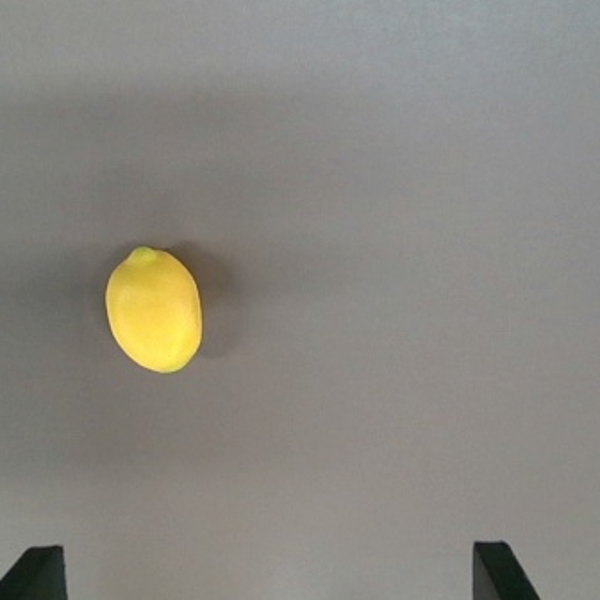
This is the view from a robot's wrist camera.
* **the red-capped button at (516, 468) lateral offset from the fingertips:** Not in this picture.
* **lemon (x, y):** (154, 311)
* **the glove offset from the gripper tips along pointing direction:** No glove in this image.
